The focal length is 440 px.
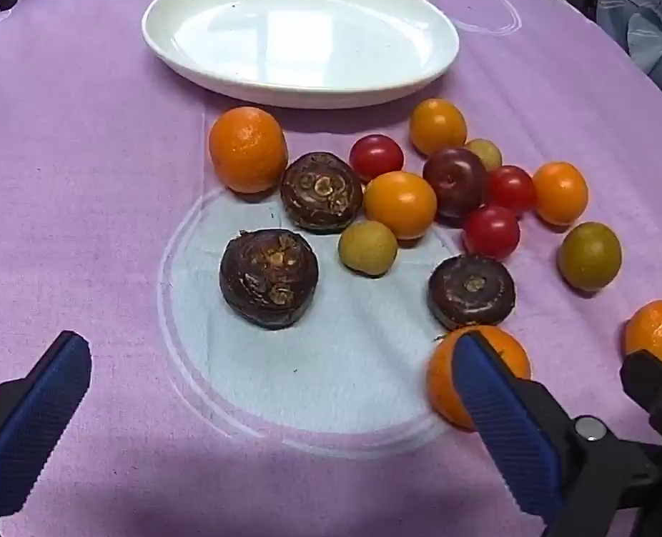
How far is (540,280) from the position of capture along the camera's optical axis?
8.91 inches

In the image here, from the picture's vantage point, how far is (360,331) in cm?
19.9

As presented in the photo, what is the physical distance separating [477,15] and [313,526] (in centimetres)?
47.6

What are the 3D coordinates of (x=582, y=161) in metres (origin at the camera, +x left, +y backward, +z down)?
(-0.194, -0.288, -0.074)

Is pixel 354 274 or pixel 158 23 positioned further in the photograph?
pixel 158 23

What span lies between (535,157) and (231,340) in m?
0.240

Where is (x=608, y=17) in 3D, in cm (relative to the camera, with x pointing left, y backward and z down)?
(-75.7, -83.9, -60.6)

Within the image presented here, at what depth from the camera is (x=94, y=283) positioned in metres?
0.192

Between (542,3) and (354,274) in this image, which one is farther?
(542,3)

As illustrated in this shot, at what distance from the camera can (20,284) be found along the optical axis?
7.19 inches

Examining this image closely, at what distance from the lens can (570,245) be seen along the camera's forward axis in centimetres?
21.5

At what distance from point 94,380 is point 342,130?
207 millimetres

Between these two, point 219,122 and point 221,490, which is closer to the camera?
point 221,490

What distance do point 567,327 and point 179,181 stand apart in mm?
230

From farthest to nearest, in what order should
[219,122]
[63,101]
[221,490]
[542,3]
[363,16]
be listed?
[542,3] > [363,16] > [63,101] > [219,122] > [221,490]

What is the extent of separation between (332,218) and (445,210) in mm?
62

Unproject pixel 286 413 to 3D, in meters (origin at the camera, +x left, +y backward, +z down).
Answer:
(0.017, -0.172, 0.060)

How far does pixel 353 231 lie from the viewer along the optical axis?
0.679 feet

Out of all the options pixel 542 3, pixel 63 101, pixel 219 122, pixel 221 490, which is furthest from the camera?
pixel 542 3

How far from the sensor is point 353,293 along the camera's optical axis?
0.688 ft

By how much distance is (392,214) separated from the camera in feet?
0.694

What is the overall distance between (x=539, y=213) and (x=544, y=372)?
0.100 m

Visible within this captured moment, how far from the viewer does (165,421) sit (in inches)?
6.40
